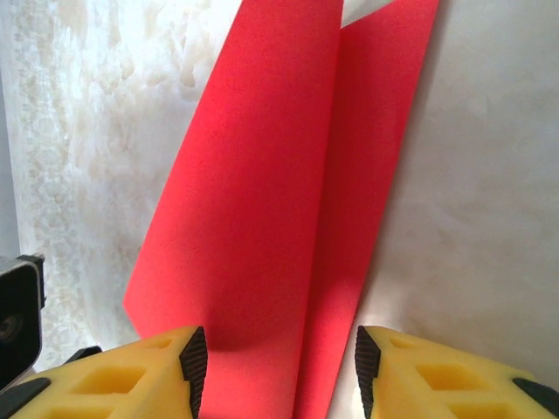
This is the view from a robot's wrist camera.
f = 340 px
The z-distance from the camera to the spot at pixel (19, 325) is 12.1 cm.
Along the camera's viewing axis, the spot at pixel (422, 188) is 9.0 cm out.
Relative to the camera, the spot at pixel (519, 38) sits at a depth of 7.2 cm.
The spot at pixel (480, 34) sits 7.7 cm from the camera.
